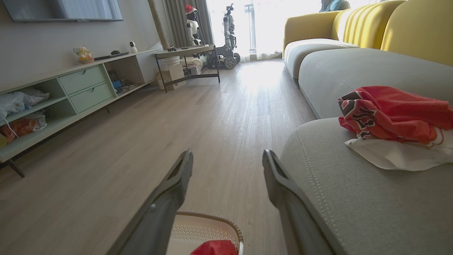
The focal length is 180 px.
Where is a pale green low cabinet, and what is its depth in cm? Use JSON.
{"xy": [70, 92], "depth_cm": 136.7}
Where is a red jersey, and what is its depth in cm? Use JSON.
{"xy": [389, 114], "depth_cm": 27.6}
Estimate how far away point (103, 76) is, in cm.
164.3
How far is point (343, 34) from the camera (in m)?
2.007
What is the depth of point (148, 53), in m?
2.239
